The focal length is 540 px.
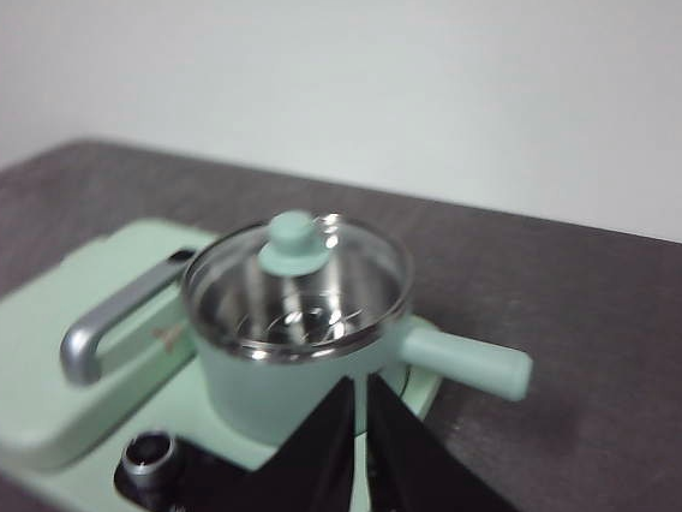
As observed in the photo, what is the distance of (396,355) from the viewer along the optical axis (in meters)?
0.357

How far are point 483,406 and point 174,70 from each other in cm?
72.5

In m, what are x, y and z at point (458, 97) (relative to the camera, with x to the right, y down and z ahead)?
(0.152, -0.205, 0.702)

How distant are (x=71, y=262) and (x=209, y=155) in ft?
1.530

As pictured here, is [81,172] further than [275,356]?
Yes

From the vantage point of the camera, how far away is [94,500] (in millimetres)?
339

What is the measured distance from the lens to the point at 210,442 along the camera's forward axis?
0.373 metres

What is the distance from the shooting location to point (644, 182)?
0.642m

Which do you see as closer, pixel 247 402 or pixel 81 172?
pixel 247 402

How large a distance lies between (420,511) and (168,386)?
0.381 metres

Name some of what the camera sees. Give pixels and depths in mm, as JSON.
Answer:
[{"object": "steamer", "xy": [280, 392], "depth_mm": 334}]

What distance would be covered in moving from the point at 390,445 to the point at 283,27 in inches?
30.29

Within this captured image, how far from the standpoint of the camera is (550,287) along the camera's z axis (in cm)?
59.3

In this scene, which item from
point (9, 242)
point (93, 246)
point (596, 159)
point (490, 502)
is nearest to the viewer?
point (490, 502)

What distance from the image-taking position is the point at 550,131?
2.188 ft

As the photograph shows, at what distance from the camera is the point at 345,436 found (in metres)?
0.095

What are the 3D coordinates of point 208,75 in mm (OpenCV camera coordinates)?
(-209, -285, 867)

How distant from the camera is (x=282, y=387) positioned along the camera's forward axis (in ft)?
1.088
